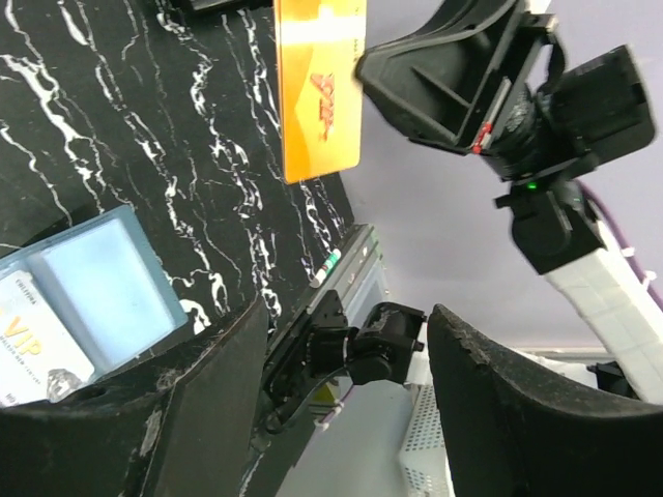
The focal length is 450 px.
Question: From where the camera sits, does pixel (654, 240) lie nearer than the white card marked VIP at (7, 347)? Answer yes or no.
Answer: No.

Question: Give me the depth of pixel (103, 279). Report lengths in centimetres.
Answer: 31.7 centimetres.

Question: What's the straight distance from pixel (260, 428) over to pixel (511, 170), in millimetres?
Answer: 363 millimetres.

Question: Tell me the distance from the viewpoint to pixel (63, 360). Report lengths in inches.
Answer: 11.7 inches.

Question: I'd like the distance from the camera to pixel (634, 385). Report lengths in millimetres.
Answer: 405 millimetres.

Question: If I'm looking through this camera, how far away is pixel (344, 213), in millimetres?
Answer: 720 millimetres.

